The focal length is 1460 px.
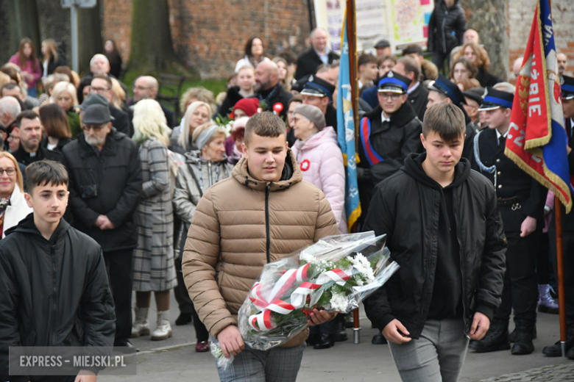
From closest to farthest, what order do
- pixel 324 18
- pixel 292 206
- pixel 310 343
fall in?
pixel 292 206, pixel 310 343, pixel 324 18

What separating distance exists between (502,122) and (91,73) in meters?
13.5

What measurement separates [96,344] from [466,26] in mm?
18951

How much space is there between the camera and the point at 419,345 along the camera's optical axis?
24.3 ft

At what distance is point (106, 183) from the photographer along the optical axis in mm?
13297

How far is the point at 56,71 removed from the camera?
79.3 feet

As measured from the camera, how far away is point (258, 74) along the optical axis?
20.1 meters

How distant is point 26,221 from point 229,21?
34.6 metres

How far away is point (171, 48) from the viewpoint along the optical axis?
41.3 meters

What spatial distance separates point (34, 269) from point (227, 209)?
133cm

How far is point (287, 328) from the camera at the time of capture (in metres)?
6.94

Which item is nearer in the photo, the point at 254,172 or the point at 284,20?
the point at 254,172

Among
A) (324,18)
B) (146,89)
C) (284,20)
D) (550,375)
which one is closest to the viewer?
(550,375)

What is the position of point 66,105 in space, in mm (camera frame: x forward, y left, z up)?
(17922, 2702, 1051)

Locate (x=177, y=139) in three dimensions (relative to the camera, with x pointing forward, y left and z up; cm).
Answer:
(1741, 130, 62)

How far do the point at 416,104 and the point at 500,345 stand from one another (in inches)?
188

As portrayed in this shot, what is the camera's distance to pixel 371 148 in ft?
45.9

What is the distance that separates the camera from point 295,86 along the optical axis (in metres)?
20.3

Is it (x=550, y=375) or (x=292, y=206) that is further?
(x=550, y=375)

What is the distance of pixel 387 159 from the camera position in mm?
13750

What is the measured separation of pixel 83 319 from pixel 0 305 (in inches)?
25.9

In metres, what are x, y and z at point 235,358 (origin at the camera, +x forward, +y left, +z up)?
(7.22, 0.25, -0.83)
